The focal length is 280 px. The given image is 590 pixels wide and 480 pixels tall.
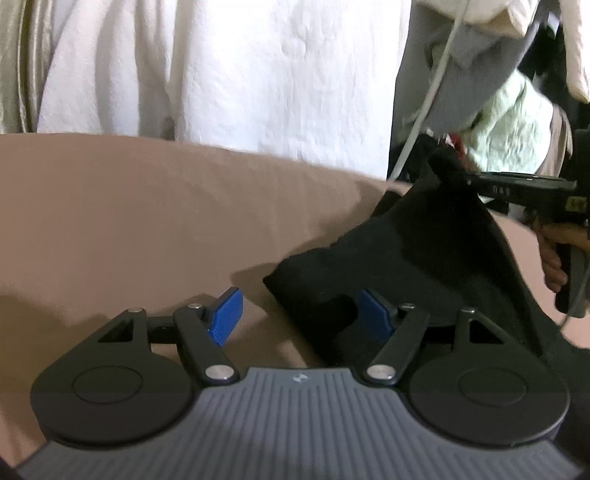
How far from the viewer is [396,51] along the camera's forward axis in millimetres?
471

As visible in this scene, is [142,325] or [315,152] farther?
[315,152]

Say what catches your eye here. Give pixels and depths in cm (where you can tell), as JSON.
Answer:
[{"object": "black knit garment", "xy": [424, 266]}, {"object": "white textured cloth", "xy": [240, 74], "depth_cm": 46.3}]

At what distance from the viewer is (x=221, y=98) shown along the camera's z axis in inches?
18.72

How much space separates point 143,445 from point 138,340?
40mm

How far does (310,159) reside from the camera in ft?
1.859

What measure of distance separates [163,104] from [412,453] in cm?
65.1

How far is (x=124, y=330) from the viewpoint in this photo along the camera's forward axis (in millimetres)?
82

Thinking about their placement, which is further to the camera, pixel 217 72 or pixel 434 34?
pixel 434 34

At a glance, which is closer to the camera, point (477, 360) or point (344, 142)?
point (477, 360)

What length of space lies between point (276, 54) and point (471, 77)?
0.547 m

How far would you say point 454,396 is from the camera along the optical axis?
1.99 inches

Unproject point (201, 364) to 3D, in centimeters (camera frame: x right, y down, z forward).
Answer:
(-2.6, 3.3, 6.7)

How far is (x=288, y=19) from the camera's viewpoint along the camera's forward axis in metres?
0.422

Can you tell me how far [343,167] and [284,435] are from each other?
1.908ft

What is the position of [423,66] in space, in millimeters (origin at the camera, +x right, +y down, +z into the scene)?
(397, -559, 675)

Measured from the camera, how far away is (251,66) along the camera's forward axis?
0.460 metres

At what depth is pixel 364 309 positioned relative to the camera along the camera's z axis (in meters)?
0.134
